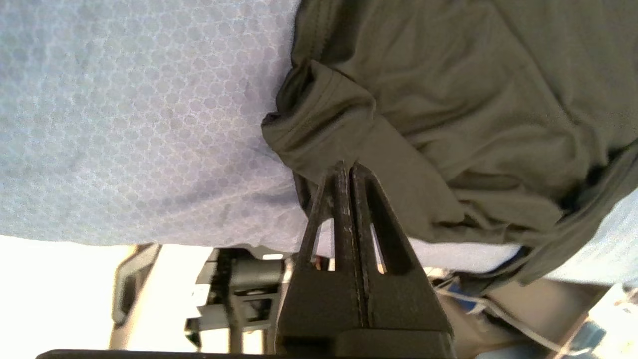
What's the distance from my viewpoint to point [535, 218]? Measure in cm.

35.7 centimetres

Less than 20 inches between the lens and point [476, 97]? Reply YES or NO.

YES

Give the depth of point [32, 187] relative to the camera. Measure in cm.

18.2 centimetres

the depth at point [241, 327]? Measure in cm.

77.4 centimetres

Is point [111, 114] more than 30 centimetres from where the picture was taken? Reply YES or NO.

NO

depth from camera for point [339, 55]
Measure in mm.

192 millimetres

